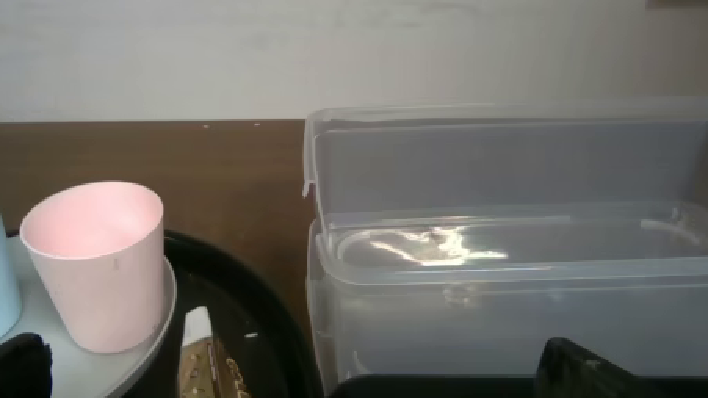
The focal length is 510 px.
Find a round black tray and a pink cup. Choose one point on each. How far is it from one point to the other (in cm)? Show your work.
Round black tray: pixel (257, 331), depth: about 32.2 cm
Pink cup: pixel (91, 231), depth: about 31.8 cm
Difference in the image plane: about 12.2 cm
Depth difference = 32.2 - 31.8 = 0.4 cm
Total distance = sqrt(difference in the image plane^2 + depth difference^2) = sqrt(12.2^2 + 0.4^2) = 12.2 cm
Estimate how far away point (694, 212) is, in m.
0.387
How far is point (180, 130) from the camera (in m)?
0.618
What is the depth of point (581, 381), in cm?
8.1
